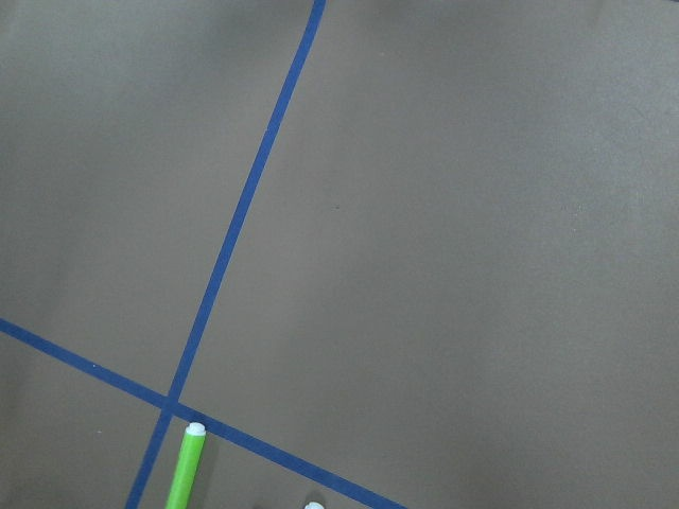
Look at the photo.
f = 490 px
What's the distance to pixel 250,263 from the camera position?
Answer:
Roughly 38 cm.
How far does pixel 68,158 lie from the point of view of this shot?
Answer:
Roughly 43 cm.
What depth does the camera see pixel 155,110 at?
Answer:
Roughly 42 cm.
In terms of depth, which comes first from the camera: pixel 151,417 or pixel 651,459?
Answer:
Pixel 651,459.
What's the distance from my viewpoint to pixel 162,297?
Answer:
Roughly 39 cm.
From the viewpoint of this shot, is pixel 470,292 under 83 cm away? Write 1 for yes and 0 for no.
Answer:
1
